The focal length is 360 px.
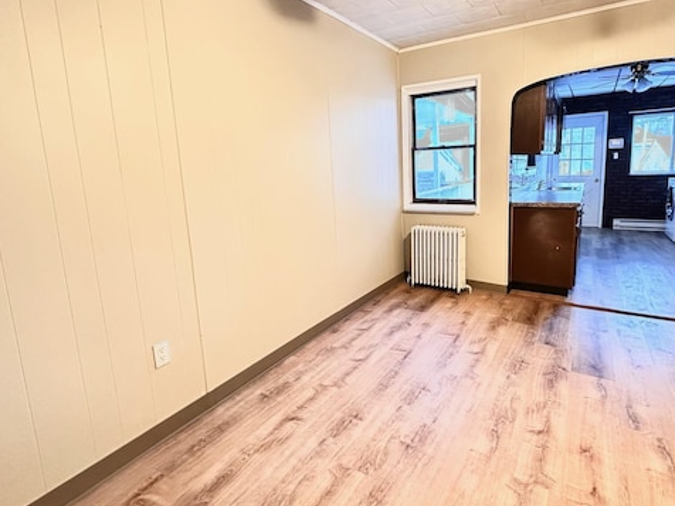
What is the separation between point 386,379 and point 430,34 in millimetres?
3058

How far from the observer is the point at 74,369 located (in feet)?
5.57

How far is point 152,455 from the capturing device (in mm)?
1976

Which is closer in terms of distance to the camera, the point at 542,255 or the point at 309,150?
the point at 309,150

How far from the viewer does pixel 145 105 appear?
176cm

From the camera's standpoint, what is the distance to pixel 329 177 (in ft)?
9.57

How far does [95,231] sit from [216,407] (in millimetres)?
1209

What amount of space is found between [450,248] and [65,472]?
10.2 feet

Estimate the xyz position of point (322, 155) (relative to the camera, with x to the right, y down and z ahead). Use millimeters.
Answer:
(-100, -786, 2811)

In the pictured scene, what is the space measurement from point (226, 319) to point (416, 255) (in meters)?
2.22

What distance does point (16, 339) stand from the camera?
1529 millimetres

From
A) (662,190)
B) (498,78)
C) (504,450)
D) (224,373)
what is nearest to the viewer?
(504,450)

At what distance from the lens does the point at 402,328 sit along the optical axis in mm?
3051

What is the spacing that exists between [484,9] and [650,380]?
2.89m

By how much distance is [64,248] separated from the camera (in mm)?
1599

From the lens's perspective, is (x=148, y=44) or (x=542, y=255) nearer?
(x=148, y=44)

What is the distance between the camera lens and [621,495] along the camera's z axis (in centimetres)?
144

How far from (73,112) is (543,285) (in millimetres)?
3817

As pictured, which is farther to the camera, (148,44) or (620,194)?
(620,194)

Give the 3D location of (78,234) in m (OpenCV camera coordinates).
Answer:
(-1.06, -0.09, 1.63)

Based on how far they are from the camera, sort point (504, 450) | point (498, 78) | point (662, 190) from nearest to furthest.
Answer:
point (504, 450) → point (498, 78) → point (662, 190)

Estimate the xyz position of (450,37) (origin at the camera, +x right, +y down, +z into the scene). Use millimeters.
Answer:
(1116, -2127, 3246)

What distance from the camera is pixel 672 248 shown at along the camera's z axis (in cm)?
479
